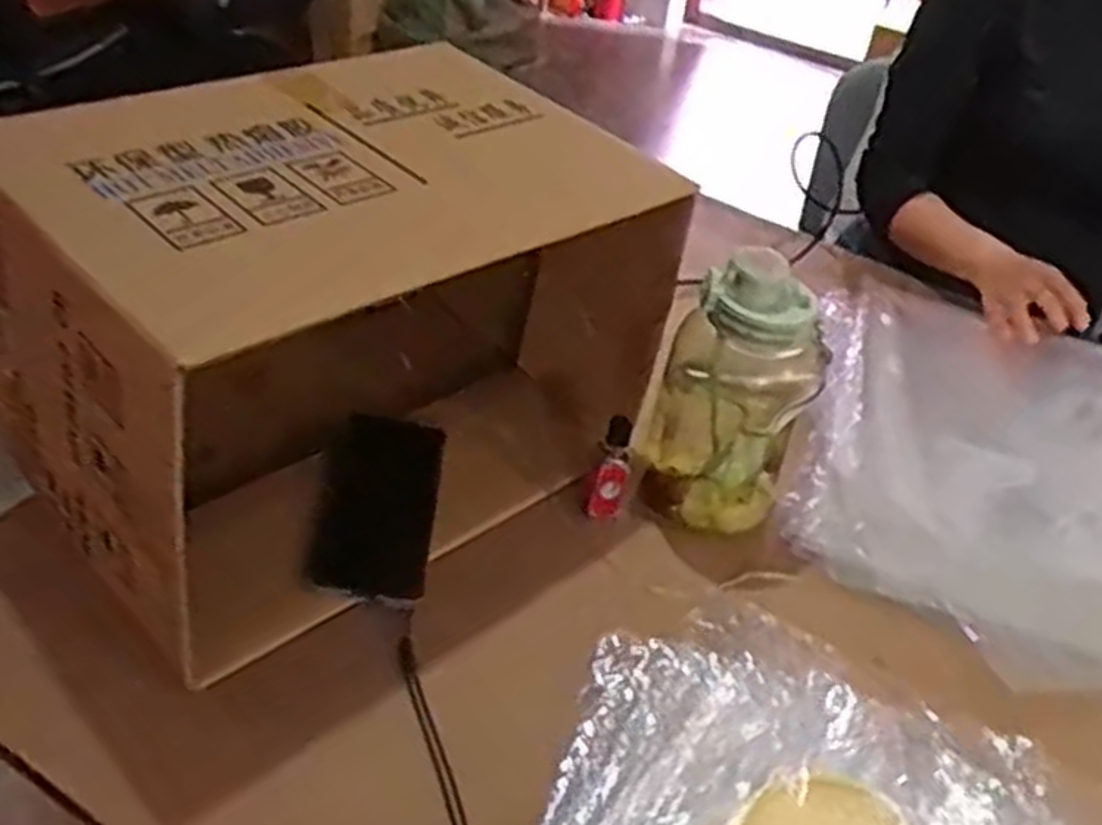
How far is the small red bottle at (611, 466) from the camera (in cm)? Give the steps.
Opposite edges: (627, 416), (595, 519)
Real size ≈ 8.1 cm
Size in pixels = √((627 - 595)² + (519 - 416)²) = 108 px
Focal length ≈ 1040 px
Depth = focal length · real size / size in pixels = 1040 · 8.1 / 108 = 78.0 cm
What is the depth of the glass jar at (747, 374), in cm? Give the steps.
Opposite edges: (784, 257), (672, 519)
Real size ≈ 21.1 cm
Size in pixels = √((784 - 672)² + (519 - 257)²) = 285 px
Depth = focal length · real size / size in pixels = 1040 · 21.1 / 285 = 77.0 cm
